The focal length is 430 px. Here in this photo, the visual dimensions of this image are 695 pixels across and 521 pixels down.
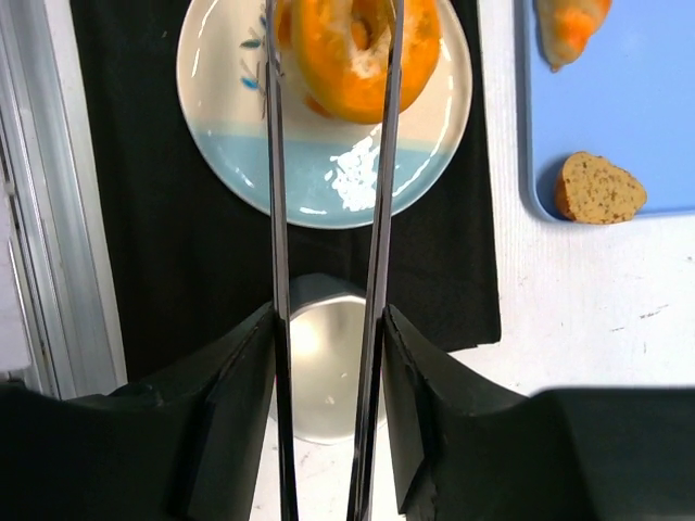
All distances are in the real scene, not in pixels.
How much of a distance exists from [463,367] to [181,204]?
257mm

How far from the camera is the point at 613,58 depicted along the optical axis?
36.2cm

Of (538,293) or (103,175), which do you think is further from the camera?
(538,293)

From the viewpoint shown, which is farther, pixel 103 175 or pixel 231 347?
pixel 103 175

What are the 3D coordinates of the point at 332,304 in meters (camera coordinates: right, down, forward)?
(-0.008, 0.019, 0.216)

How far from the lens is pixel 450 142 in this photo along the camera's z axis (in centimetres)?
32.2

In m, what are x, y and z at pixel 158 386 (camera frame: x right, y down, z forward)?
(-0.035, 0.022, 0.077)

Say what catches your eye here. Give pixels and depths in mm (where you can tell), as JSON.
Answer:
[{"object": "white-and-blue plate", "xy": [326, 179], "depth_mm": 310}, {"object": "orange ring-shaped bread", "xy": [364, 49]}, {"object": "cup", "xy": [326, 369], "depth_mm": 223}, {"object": "small bread slice", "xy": [597, 187], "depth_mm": 347}]

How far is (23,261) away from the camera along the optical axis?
0.937ft

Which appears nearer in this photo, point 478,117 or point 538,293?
point 478,117

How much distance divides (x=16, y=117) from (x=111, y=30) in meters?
0.085

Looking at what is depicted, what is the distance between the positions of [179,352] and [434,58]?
25.7 centimetres

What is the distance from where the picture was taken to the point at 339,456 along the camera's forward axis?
13.80 inches

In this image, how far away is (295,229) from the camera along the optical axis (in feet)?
1.022

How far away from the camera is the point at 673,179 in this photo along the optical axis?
389 millimetres

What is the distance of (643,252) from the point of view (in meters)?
0.394

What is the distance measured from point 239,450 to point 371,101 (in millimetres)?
195

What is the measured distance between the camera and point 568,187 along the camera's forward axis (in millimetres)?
336
